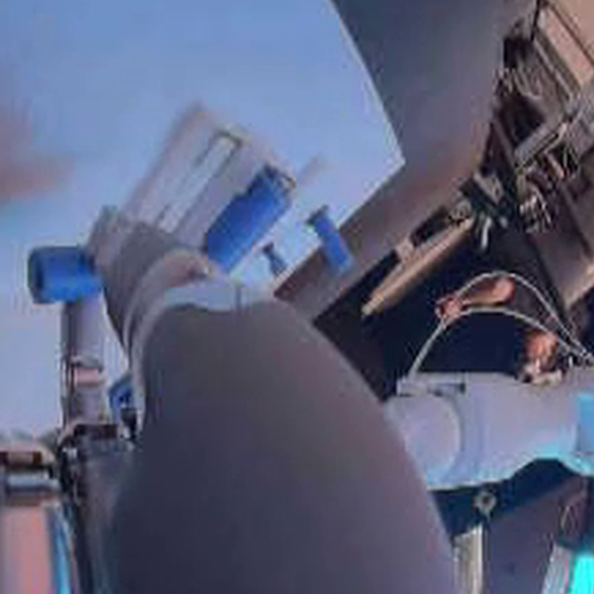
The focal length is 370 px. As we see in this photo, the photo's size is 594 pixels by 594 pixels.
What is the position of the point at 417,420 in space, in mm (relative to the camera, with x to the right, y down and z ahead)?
(141, 104, 415)

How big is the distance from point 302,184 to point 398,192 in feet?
0.791

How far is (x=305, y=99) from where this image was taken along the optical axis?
200mm

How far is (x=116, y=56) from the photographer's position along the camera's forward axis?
0.345 feet

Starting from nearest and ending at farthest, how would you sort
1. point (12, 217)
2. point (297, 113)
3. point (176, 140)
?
point (12, 217), point (176, 140), point (297, 113)

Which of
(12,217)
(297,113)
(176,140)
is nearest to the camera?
(12,217)

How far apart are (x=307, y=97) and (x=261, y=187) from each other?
0.052 meters

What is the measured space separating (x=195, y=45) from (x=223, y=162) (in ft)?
0.157

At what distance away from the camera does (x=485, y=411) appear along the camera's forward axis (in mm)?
440

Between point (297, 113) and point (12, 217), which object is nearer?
point (12, 217)

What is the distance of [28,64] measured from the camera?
83 mm

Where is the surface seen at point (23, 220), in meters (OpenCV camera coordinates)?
(-0.104, -0.030, 0.118)

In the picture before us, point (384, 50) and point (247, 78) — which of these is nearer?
point (247, 78)

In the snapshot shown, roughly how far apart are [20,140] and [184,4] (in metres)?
0.066

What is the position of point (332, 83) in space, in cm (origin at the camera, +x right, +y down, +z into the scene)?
(2.5, -9.5, 20.4)

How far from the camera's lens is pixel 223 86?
0.151 metres

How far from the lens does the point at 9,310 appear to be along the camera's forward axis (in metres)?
0.146

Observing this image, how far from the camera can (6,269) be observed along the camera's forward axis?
0.416ft

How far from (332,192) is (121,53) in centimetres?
23.2

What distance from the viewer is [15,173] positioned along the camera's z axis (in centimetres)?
10.2

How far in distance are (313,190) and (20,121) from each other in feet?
0.723

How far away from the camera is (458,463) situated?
418 mm
